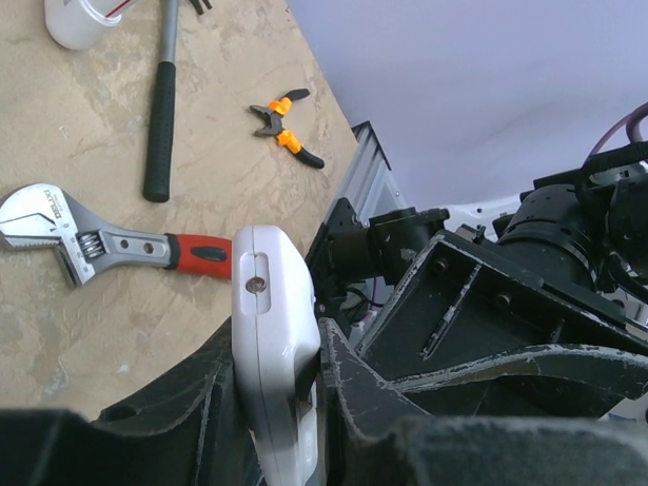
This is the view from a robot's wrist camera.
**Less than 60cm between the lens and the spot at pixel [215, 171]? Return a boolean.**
True

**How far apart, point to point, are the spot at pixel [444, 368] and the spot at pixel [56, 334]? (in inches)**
Around 9.3in.

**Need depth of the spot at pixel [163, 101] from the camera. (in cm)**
About 37.6cm.

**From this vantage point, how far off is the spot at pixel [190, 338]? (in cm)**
Approximately 36.2cm.

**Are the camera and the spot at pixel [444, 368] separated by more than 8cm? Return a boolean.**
True

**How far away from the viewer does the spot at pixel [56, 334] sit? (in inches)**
Approximately 10.8in.

